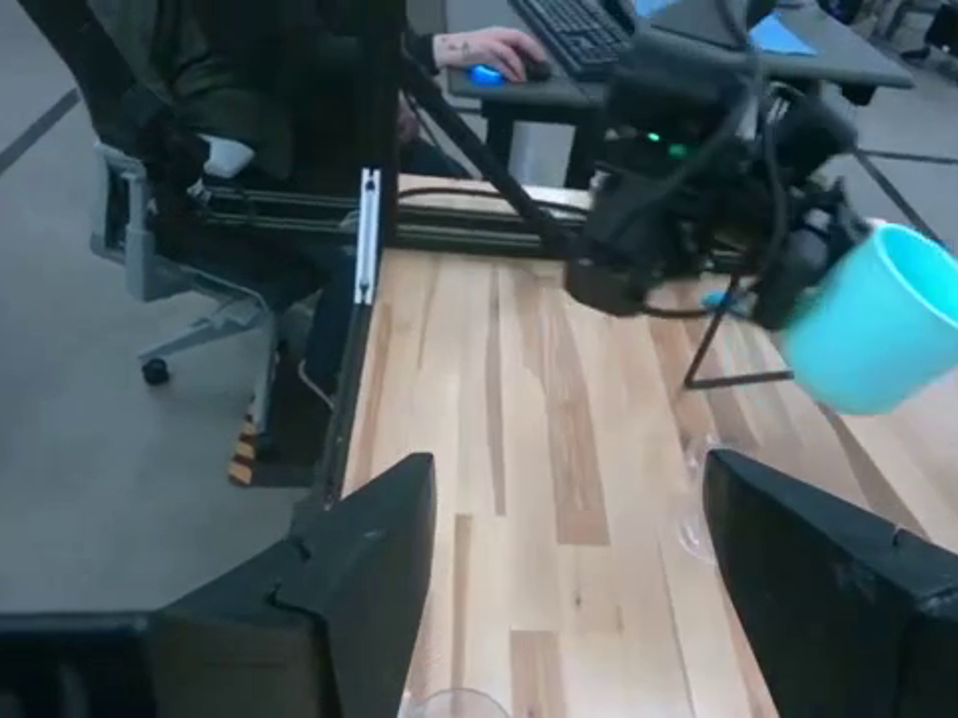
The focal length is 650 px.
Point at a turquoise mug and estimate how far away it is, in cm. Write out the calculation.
Pixel: (899, 316)
Edge pixels: (830, 273), (935, 378)
Span in pixels = √((935 - 830)² + (378 - 273)²) = 148 px
Real span ≈ 7.9 cm
Distance from the camera = focal length · real span / span in pixels = 650 · 7.9 / 148 = 34.7 cm
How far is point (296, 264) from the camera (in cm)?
128.2
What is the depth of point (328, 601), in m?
0.061
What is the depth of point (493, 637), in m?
0.486
